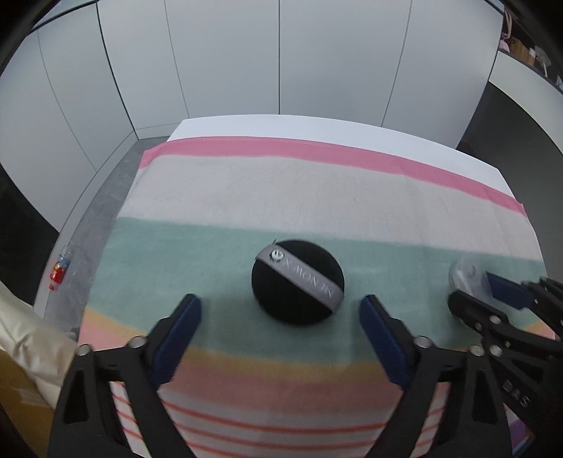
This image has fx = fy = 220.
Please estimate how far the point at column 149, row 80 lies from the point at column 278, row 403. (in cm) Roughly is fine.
Roughly 124 cm in a straight line.

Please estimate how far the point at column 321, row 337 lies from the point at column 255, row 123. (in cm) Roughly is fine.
Roughly 23 cm in a straight line.

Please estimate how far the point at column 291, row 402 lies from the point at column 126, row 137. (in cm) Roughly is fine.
Roughly 141 cm in a straight line.

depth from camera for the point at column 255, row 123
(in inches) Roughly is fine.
Roughly 9 in.

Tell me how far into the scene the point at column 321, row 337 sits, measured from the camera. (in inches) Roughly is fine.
5 in.

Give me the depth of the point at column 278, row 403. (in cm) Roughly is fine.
9 cm or so.

